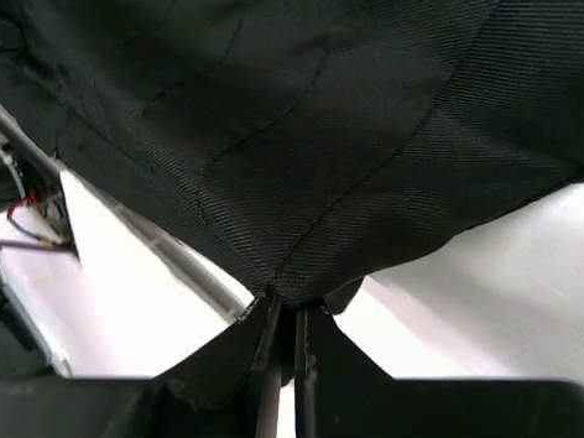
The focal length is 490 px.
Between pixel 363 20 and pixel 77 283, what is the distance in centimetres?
51.4

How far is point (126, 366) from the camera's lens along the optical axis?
0.561 metres

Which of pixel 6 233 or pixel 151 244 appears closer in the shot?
pixel 151 244

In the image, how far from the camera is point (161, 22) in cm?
22.3

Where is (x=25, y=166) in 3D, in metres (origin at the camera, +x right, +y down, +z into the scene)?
(-0.274, -0.054, 0.512)

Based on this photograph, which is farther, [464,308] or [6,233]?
[6,233]

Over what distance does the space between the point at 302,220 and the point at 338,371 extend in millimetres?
65

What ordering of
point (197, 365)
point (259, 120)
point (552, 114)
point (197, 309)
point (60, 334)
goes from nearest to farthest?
1. point (197, 365)
2. point (552, 114)
3. point (259, 120)
4. point (197, 309)
5. point (60, 334)

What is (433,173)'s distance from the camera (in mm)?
141

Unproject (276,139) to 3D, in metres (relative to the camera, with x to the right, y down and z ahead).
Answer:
(-0.005, -0.028, 0.171)

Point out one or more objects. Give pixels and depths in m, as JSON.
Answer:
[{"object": "clothing", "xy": [290, 102], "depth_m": 0.177}]

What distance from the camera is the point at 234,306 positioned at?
33.3 centimetres

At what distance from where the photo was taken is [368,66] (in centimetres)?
15.6

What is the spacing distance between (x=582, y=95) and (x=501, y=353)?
10.1 cm

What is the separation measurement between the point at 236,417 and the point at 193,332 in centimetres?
33.3

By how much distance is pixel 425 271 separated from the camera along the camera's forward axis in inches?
7.46

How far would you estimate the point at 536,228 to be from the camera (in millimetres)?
150

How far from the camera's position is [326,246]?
0.135 meters
